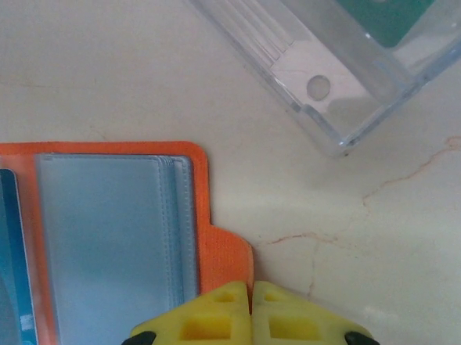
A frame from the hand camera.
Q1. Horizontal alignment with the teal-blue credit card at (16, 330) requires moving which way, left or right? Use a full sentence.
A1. With respect to the fingers, the teal-blue credit card at (16, 330) is located on the left.

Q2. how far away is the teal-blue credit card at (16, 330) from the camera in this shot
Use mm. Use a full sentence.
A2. In camera coordinates, the teal-blue credit card at (16, 330) has a depth of 133mm.

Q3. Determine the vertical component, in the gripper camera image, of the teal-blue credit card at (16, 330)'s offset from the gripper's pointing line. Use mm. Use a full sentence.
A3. In the eye-in-hand camera, the up/down gap between the gripper's aim and the teal-blue credit card at (16, 330) is 43mm down.

